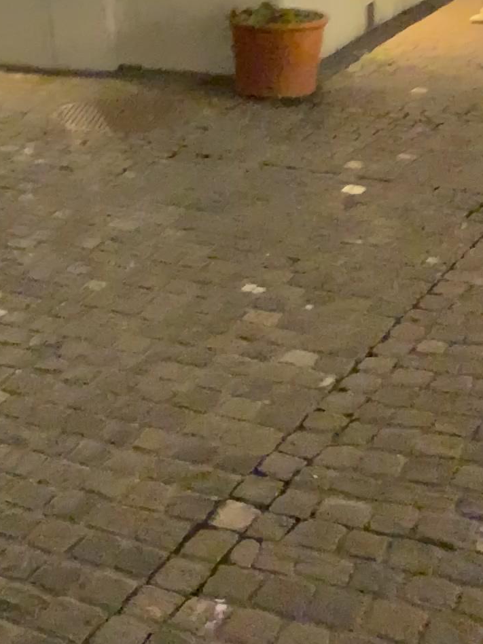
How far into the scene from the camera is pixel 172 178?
4293 mm

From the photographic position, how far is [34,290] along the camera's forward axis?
3.33 meters

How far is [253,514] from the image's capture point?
229 cm

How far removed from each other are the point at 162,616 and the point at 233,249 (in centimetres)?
182

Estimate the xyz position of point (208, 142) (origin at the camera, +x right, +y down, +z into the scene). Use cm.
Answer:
(-15, -78, 469)

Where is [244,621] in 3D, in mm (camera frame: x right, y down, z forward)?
(3, 536, 1980)

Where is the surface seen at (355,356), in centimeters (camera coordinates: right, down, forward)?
(31, 9, 293)

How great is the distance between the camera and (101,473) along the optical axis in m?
2.43

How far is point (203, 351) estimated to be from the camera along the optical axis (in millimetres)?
2976

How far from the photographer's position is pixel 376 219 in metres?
3.87

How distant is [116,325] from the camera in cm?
311

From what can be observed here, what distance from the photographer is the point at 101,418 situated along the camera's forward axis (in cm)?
265

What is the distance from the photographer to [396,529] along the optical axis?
2219mm
